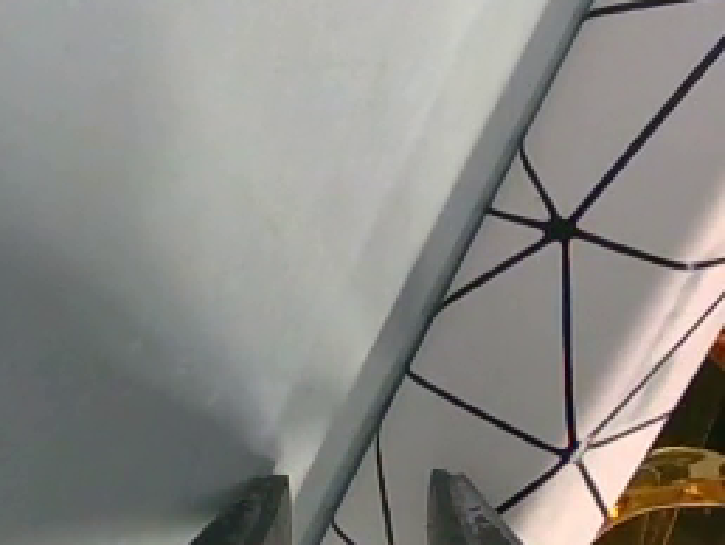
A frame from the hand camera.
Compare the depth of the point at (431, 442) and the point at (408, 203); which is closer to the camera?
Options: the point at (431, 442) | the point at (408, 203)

the point at (408, 203)

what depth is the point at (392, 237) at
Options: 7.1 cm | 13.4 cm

13.4 cm

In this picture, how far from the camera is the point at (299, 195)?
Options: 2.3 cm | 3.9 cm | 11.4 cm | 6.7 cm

11.4 cm

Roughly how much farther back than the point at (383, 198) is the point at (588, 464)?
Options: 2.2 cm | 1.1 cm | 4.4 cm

2.2 cm

